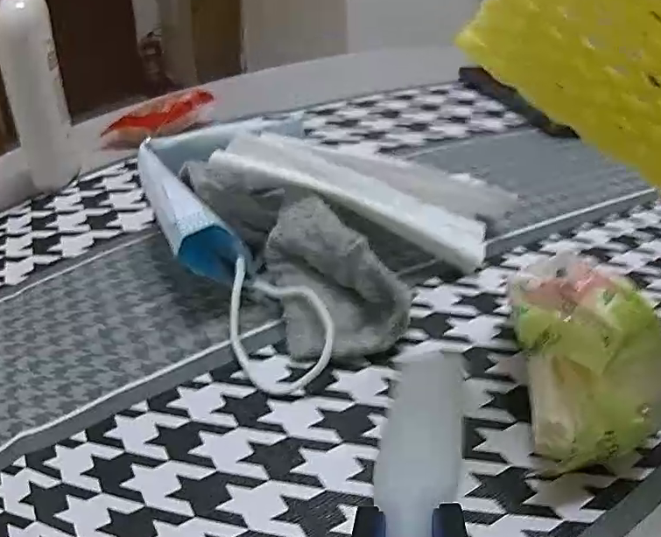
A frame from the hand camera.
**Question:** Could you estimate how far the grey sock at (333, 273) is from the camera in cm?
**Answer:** ~19.4 cm

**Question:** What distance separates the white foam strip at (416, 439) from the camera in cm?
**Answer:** ~13.7 cm

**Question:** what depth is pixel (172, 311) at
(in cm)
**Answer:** ~21.7 cm

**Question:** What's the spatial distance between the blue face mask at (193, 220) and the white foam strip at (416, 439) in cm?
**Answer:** ~11.4 cm

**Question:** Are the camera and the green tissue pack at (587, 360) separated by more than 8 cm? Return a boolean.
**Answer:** True

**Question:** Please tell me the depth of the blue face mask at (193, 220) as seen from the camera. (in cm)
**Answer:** ~19.5 cm

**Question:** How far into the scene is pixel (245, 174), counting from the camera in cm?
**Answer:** ~20.9 cm

